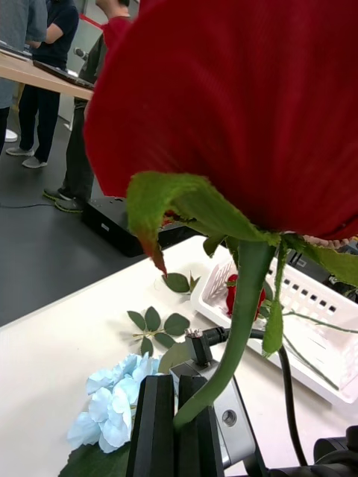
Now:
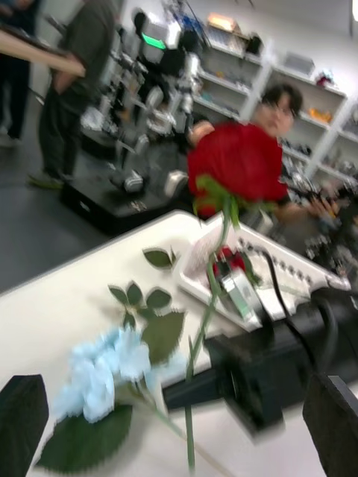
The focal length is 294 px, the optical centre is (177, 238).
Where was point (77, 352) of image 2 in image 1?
[94, 379]
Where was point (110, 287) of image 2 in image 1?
[129, 311]
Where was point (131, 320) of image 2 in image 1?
[149, 346]
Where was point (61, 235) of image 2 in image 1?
[82, 255]
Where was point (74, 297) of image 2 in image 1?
[94, 320]
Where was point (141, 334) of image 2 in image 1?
[159, 361]
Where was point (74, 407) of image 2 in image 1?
[90, 436]
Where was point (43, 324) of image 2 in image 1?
[63, 347]
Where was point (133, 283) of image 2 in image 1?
[151, 308]
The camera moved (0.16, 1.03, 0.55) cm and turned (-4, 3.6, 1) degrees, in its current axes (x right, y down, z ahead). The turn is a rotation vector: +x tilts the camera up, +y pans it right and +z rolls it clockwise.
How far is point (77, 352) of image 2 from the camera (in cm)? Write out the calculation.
Match in image 1: (94, 379)
Lens distortion: small
With the camera's turn undone = (94, 379) rotated by (4, -3.6, -1) degrees = (79, 359)
Shift in y = 359 - 352 = 7 px, too small to triangulate
Depth by eye ≈ 36.0 cm
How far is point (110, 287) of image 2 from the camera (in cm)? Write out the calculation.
Match in image 1: (129, 311)
Lens distortion: small
With the camera's turn undone = (129, 311) rotated by (4, -3.6, -1) degrees = (112, 291)
Shift in y = 291 - 287 = 4 px, too small to triangulate
Depth by eye ≈ 51.5 cm
